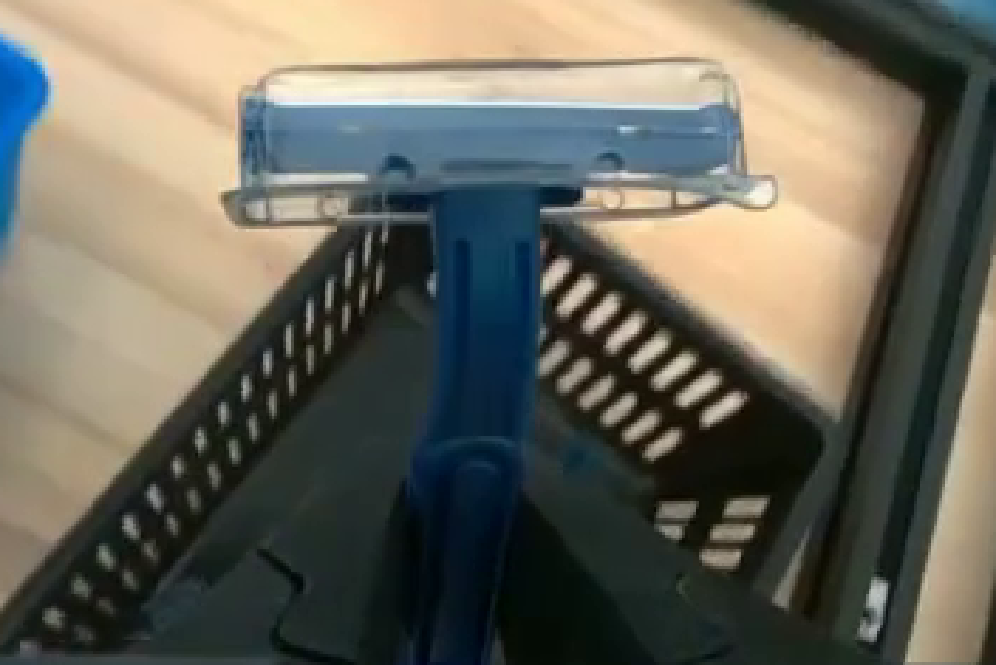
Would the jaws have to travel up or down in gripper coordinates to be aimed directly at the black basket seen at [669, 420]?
down
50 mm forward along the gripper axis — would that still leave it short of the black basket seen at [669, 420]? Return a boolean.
True
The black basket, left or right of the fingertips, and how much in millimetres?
60 right
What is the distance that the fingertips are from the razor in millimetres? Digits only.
47
